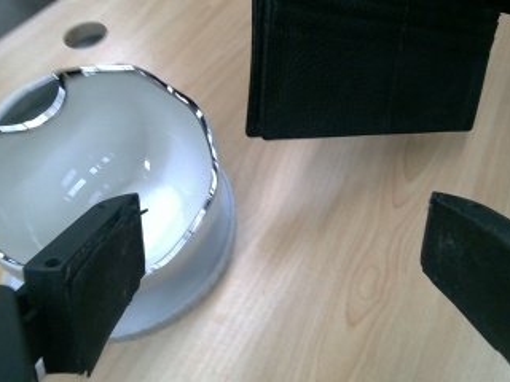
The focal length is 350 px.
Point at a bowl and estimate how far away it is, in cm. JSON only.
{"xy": [96, 136], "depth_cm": 23.7}
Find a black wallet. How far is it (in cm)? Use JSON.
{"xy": [368, 67], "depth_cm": 19.1}
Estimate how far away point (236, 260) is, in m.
0.249
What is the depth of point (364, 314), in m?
0.226
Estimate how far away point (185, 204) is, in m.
0.252
